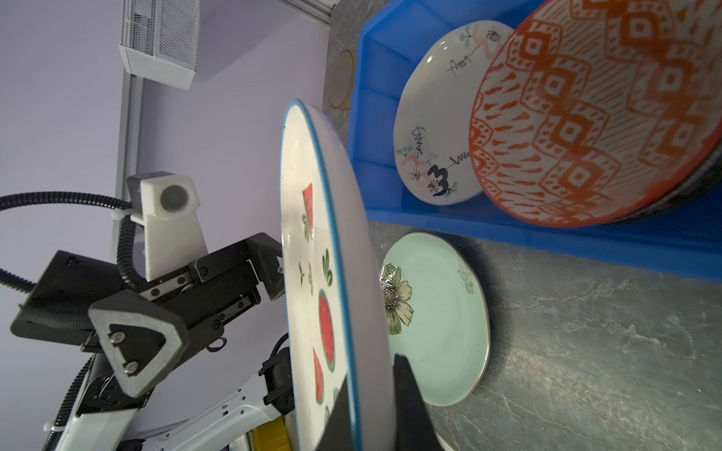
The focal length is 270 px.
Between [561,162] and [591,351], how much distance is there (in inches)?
6.26

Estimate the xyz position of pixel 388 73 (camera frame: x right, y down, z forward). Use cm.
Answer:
(4.0, -20.3, 38.2)

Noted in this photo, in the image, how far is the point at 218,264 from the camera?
26.8 cm

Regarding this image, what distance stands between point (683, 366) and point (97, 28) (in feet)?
3.118

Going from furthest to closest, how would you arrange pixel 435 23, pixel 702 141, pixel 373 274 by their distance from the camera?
pixel 435 23 → pixel 702 141 → pixel 373 274

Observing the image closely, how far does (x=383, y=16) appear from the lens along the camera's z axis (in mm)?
324

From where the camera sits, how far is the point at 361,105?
0.370 m

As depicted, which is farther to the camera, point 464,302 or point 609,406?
point 464,302

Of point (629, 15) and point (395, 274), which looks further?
point (395, 274)

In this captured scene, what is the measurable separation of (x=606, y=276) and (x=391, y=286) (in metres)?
0.270

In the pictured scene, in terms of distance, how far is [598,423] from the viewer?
21.7cm

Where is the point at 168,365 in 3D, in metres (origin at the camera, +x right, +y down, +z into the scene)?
(-0.124, 0.085, 0.188)

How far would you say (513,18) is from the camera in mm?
276

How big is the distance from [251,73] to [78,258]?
574 mm

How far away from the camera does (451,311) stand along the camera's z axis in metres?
0.338

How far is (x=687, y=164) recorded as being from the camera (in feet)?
0.314

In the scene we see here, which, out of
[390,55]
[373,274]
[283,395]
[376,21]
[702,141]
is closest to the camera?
[373,274]

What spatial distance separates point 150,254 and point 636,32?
1.182 feet

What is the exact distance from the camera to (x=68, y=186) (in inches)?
22.63

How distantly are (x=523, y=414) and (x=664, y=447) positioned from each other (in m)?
0.101

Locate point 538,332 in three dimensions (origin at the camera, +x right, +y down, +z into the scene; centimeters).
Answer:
(17.2, 9.7, 25.7)

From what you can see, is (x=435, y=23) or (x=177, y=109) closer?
(x=435, y=23)

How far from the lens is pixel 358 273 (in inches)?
2.56
